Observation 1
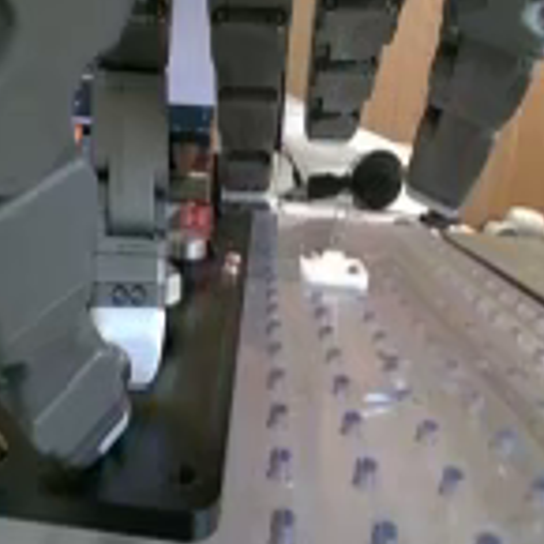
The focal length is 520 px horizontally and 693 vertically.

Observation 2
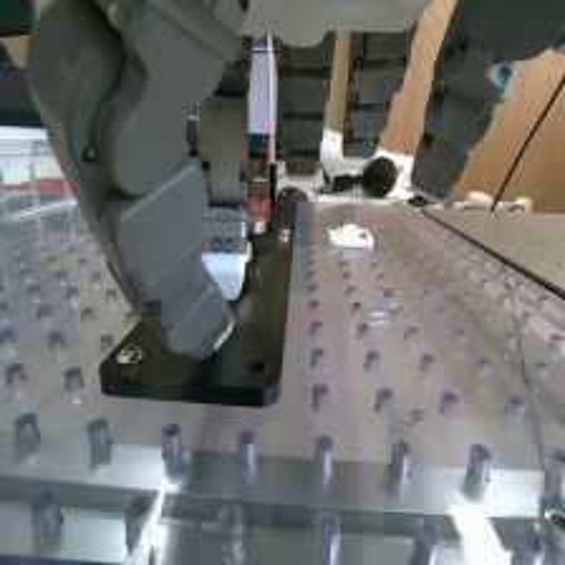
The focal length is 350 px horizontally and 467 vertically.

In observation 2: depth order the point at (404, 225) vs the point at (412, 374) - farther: the point at (404, 225)
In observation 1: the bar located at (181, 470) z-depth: 0.13 metres
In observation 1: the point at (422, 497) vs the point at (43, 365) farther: the point at (422, 497)
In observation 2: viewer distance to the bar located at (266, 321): 0.17 metres
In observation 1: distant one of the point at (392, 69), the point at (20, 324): the point at (392, 69)
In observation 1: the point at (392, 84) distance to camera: 2.68 metres
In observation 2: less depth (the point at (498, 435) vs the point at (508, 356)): the point at (498, 435)
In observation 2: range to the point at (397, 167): 1.12 metres
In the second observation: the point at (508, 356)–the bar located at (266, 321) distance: 0.11 metres
